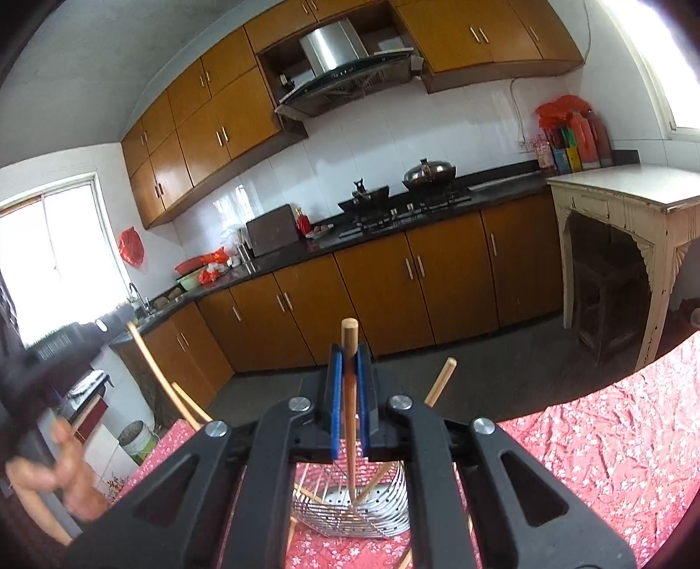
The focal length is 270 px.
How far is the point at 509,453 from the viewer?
0.173 ft

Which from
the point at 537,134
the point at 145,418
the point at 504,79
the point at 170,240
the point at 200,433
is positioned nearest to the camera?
the point at 200,433

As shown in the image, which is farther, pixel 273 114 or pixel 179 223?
pixel 179 223

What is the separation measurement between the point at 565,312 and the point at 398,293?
932 millimetres

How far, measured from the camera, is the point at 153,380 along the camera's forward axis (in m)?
1.324

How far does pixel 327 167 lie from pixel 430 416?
73.10 inches

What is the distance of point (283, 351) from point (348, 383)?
65.74 inches

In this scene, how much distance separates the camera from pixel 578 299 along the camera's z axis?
94.3 cm

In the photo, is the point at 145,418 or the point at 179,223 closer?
the point at 145,418

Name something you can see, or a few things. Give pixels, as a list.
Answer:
- metal basket [384,517]
- chopstick [350,420]

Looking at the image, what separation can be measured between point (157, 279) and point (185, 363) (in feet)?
3.089

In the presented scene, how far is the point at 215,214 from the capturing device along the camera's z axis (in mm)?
2062

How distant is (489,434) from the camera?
0.060 m

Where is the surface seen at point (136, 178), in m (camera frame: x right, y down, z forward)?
(-1.878, -0.943, 1.679)

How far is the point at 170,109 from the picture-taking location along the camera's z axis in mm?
1372

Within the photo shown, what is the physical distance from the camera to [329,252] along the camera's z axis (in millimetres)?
1342

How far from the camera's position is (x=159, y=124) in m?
1.438

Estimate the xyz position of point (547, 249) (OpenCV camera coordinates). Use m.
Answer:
(0.986, -0.178, 1.065)
